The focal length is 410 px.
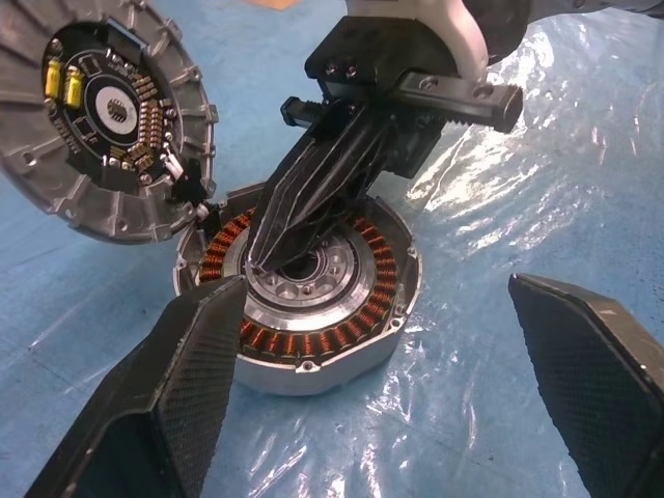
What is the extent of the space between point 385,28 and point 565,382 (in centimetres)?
12.9

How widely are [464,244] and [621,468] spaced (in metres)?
0.15

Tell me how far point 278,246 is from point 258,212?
0.02m

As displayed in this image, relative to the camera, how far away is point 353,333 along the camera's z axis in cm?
14.4

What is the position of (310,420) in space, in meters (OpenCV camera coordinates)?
(-0.008, 0.061, 0.149)

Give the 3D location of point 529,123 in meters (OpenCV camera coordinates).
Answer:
(0.140, -0.092, 0.290)

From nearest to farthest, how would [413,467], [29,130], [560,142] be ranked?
[29,130] < [413,467] < [560,142]

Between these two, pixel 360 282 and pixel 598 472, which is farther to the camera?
pixel 360 282

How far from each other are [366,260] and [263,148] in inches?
4.94

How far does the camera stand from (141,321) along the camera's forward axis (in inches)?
6.77

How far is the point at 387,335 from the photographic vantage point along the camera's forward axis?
0.14m

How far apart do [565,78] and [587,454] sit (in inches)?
14.04

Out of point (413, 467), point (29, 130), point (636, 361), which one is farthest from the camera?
point (413, 467)

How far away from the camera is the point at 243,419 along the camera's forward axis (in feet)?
0.48

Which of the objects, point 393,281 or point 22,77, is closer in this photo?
point 22,77

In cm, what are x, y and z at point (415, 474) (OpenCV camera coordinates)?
(2.8, 7.6, 13.9)

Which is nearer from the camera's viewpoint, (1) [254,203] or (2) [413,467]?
(2) [413,467]

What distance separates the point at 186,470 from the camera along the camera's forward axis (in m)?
0.07

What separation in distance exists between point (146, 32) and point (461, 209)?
169 mm

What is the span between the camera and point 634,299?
0.19 meters

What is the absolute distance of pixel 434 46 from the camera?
0.473 ft

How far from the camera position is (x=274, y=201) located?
148 millimetres

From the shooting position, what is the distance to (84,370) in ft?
0.52
